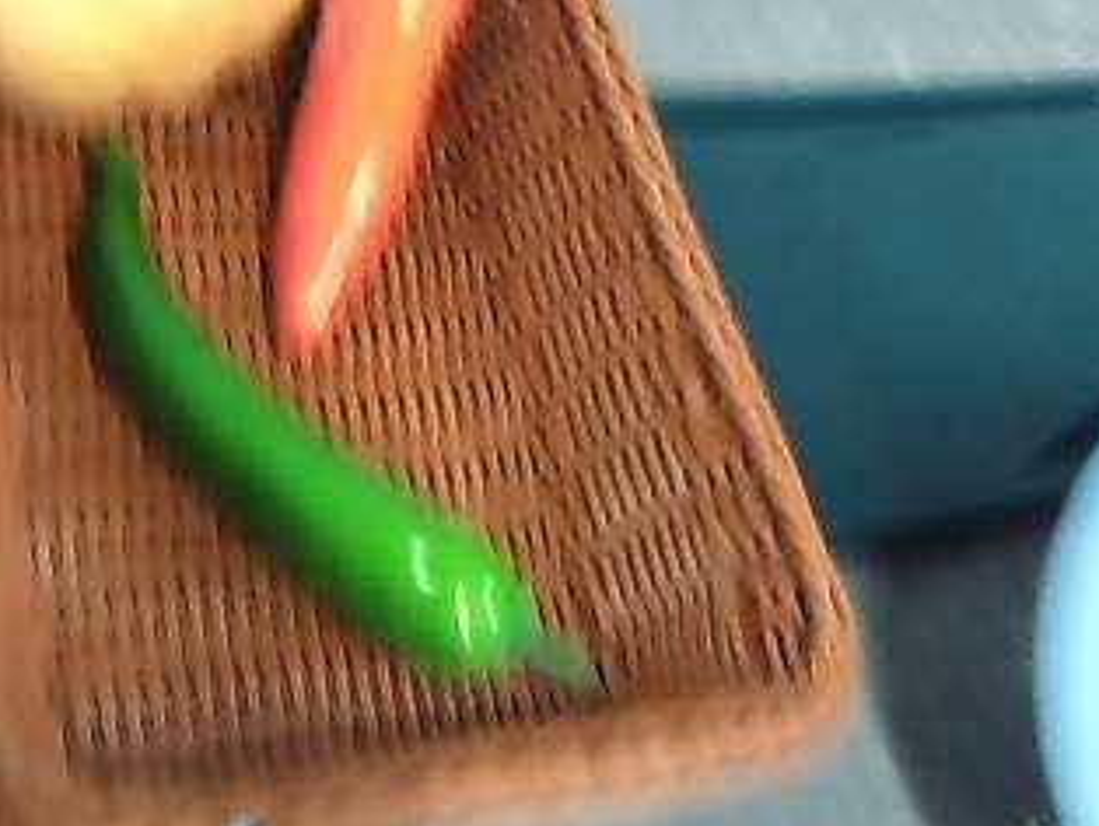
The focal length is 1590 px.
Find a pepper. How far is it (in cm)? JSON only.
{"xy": [414, 572], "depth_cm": 34.4}
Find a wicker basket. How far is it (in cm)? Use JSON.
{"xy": [117, 684], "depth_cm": 33.7}
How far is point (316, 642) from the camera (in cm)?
35.9
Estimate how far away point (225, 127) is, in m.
0.416
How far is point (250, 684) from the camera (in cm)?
34.9
